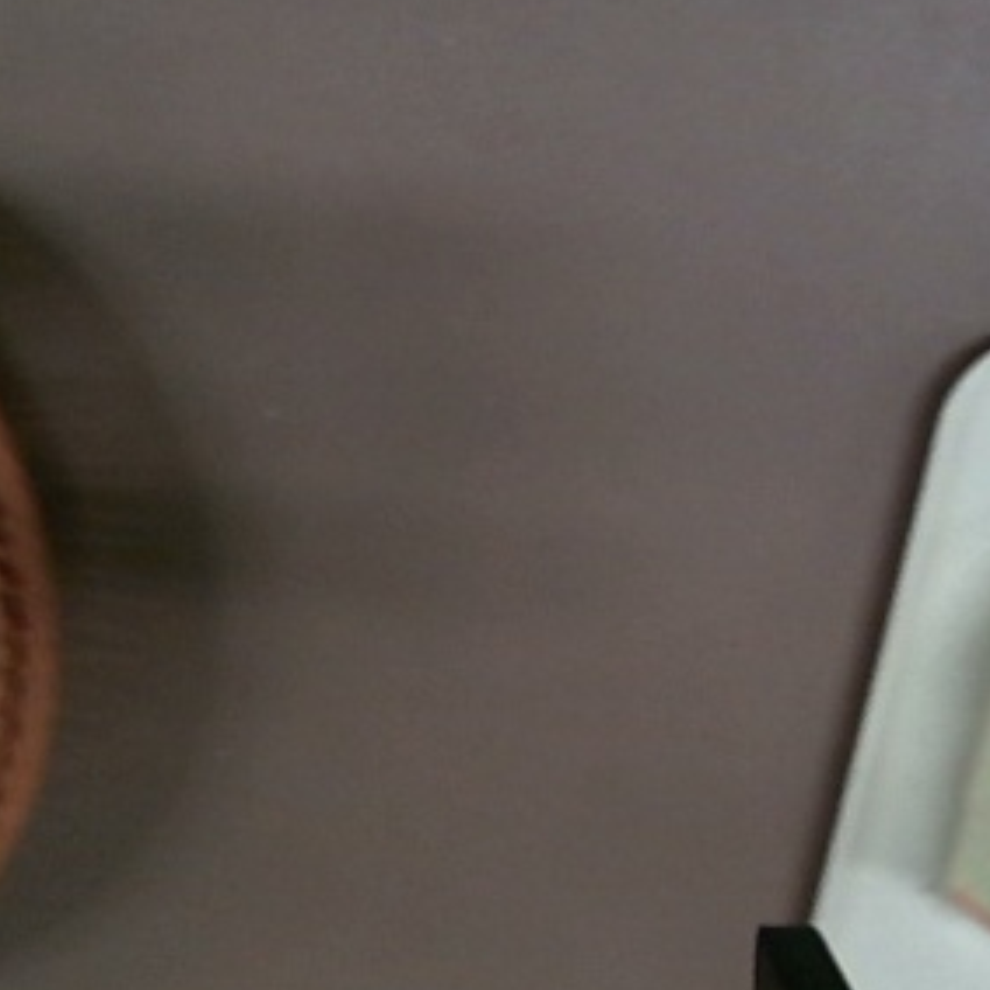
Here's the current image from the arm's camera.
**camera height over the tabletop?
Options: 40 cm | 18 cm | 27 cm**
40 cm

